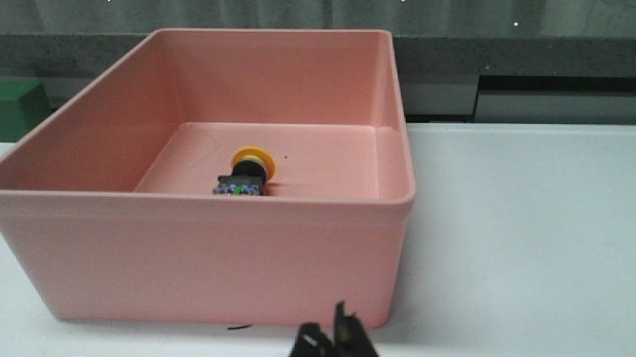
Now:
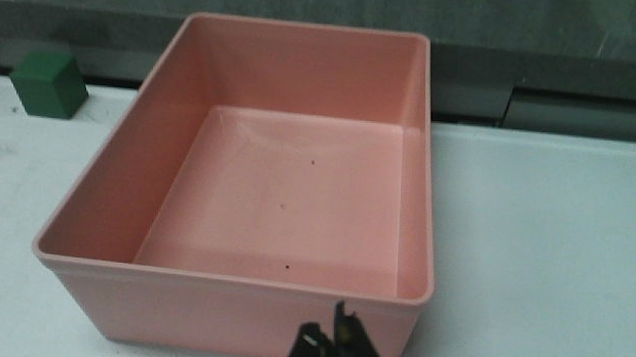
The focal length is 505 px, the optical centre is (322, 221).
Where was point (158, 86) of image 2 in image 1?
[121, 78]
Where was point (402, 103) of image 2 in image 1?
[371, 100]
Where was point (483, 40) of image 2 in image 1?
[442, 33]
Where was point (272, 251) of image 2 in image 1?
hidden
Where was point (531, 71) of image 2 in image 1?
[493, 57]
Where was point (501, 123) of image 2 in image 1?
[472, 119]
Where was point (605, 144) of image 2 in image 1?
[578, 127]
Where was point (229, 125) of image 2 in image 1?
[199, 135]
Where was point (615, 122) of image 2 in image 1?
[584, 106]
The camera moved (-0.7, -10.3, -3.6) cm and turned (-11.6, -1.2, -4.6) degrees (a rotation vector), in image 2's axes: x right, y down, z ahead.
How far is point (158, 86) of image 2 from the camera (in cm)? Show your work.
Match in image 1: (121, 78)
Lens distortion: small
Corrected for the turn = (121, 78) rotated by (11.6, 1.2, 4.6) degrees = (134, -56)
Parallax in y = -56 - 86 = -142 px
Pixels from centre = -56 - 221 = -277 px
Depth = (focal length × move down - pixels from centre × move ahead) / parallax = (505 × (-10.3) - (-277) × (-3.6)) / (-142) = (-5201.5 - 997.2) / (-142) = -6198.7 / (-142) = 43.7 cm
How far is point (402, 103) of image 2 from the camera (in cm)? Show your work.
Match in image 1: (371, 100)
Lens distortion: small
Corrected for the turn = (371, 100) rotated by (11.6, 1.2, 4.6) degrees = (400, -10)
Parallax in y = -10 - 103 = -113 px
Pixels from centre = -10 - 221 = -231 px
Depth = (focal length × move down - pixels from centre × move ahead) / parallax = (505 × (-10.3) - (-231) × (-3.6)) / (-113) = (-5201.5 - 831.6) / (-113) = -6033.1 / (-113) = 53.4 cm
